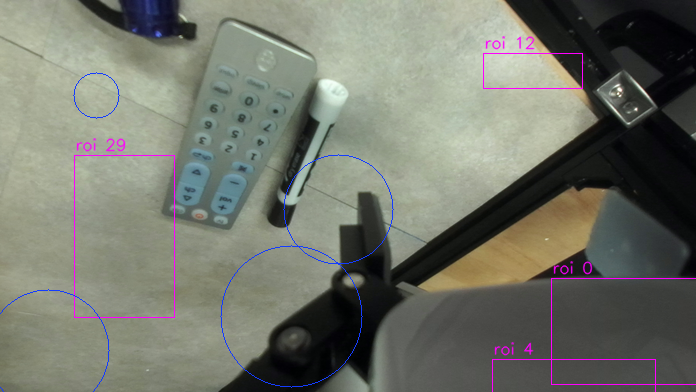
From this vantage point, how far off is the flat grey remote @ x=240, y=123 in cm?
21.2 centimeters

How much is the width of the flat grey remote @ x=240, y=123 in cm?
4.8 centimeters

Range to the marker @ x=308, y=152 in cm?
24.3 centimeters

